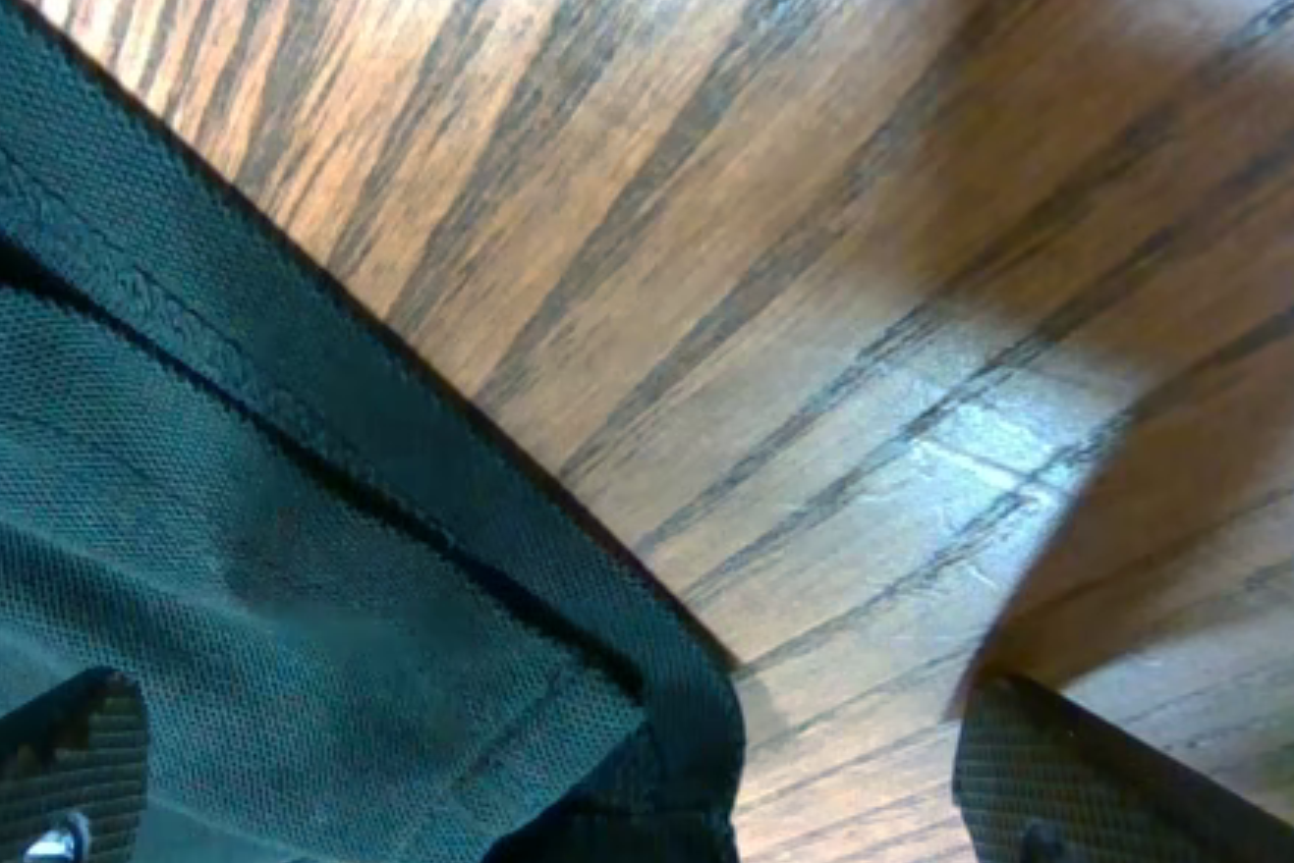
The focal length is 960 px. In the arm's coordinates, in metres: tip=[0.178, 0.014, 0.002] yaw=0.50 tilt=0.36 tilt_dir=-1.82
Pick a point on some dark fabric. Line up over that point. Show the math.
Dark fabric: at (33, 440)
Going straight down, the gripper lands at: (576, 633)
Error right in the image ~ -0.059 m
Error up in the image ~ 0.016 m
Image right, in the arm's axes = (cos(yaw), sin(yaw)) = (cos(0.50), sin(0.50)) = (0.878, 0.479)
Image up, in the arm's axes = (-sin(yaw), cos(yaw)) = (-0.479, 0.878)
Move = error right * image right + error up * image up = -0.059 * (0.878, 0.479) + 0.016 * (-0.479, 0.878) = (-0.059, -0.014) m
Goal = tip + move = (0.178, 0.014) + (-0.059, -0.014) = (0.119, 0.000) m
Distance to move = sqrt((-0.059)**2 + (-0.014)**2) = 0.061 m
Lined up to begin with (within 0.02 m)? 0.061 >= 0.02, so no
